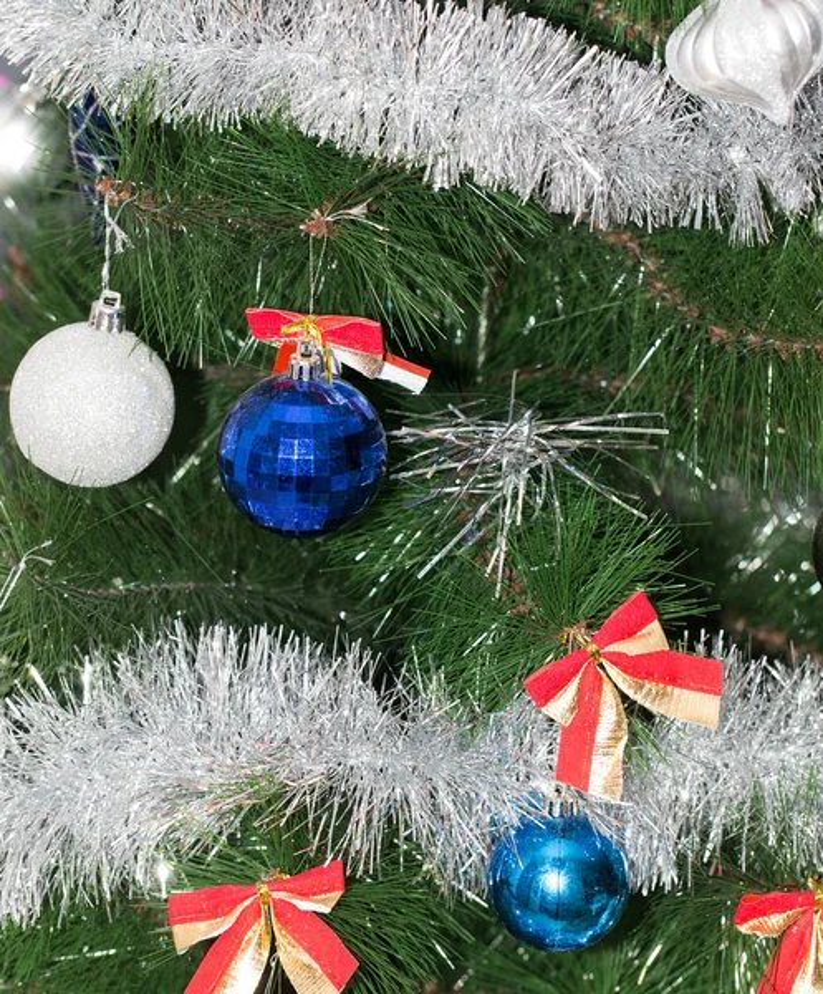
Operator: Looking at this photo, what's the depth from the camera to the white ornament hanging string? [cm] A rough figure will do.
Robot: It's 69cm away.
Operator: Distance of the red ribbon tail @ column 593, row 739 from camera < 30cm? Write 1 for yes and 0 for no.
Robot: 0
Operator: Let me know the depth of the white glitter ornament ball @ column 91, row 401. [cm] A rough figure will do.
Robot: About 65cm.
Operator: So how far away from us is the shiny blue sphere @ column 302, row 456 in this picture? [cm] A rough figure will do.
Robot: Depth: 63cm.
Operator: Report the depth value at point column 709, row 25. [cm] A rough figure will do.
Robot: I'd say 59cm.
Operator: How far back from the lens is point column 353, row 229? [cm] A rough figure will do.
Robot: 65cm.
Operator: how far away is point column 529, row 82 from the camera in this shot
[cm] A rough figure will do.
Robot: The depth is 60cm.
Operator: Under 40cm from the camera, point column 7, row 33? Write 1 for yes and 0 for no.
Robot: 0
